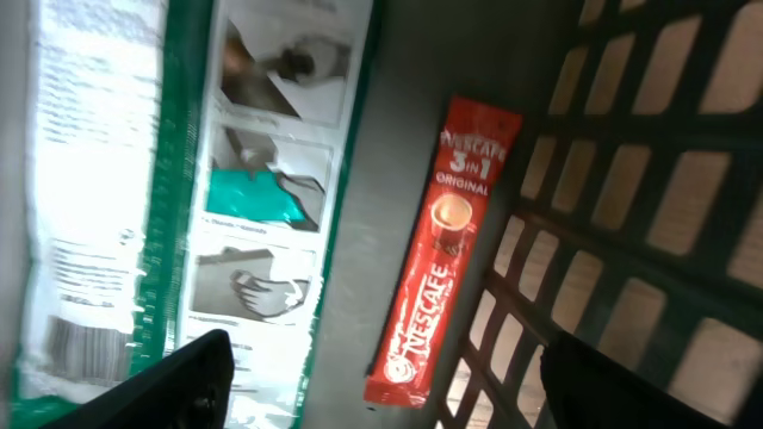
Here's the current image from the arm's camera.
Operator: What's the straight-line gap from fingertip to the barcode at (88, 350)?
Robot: 169mm
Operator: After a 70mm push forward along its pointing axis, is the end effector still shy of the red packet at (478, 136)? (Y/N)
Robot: Y
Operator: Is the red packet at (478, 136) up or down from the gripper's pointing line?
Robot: up
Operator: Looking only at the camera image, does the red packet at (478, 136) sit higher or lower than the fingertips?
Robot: higher
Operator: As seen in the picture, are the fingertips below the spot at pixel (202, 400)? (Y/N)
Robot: N
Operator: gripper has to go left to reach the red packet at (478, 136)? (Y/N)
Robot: N
